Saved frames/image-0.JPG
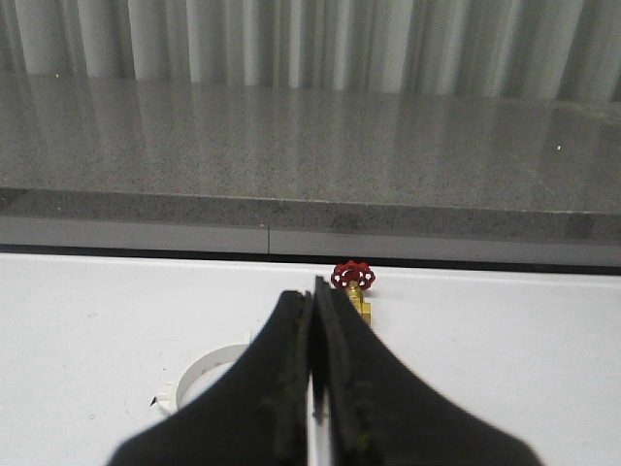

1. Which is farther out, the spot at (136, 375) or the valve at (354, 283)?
the valve at (354, 283)
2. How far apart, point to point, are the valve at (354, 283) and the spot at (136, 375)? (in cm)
24.9 cm
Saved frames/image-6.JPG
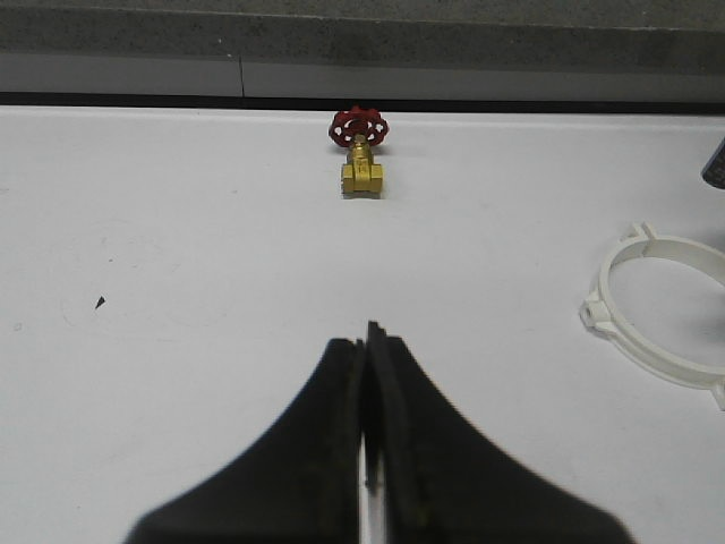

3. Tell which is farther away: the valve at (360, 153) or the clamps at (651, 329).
the valve
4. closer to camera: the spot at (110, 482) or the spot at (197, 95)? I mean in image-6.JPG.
the spot at (110, 482)
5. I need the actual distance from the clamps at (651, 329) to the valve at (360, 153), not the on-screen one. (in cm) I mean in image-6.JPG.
26.0 cm
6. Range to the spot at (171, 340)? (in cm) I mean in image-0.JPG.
50.1 cm
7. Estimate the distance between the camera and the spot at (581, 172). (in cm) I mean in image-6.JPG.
51.1 cm
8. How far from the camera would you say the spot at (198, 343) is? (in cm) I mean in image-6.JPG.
36.9 cm
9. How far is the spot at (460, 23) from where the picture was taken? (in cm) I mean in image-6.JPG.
48.4 cm
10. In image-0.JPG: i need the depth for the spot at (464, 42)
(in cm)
106.1 cm
